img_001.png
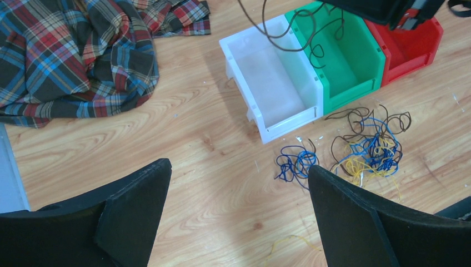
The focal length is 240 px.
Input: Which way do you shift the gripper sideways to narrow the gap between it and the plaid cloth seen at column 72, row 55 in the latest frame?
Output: left
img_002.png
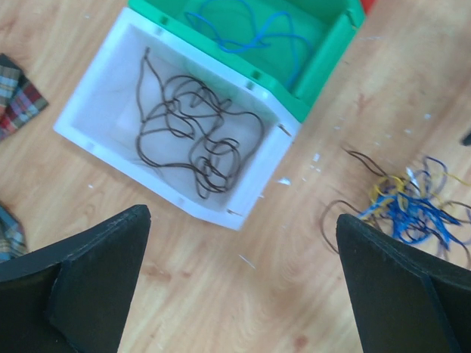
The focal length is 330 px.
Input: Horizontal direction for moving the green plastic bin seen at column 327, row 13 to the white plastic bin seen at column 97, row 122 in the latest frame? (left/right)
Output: left
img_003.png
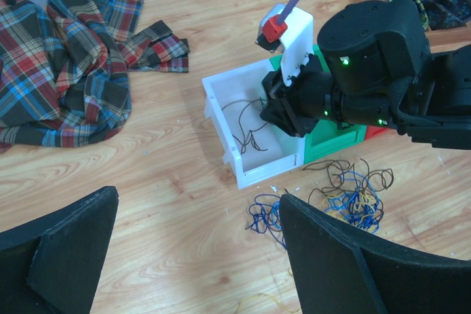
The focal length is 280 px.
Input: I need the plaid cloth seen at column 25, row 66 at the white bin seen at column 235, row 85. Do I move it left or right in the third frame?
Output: right
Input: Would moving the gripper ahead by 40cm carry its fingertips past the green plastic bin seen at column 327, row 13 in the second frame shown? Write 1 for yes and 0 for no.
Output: 1
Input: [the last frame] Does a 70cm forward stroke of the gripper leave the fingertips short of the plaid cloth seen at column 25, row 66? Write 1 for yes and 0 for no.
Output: 0
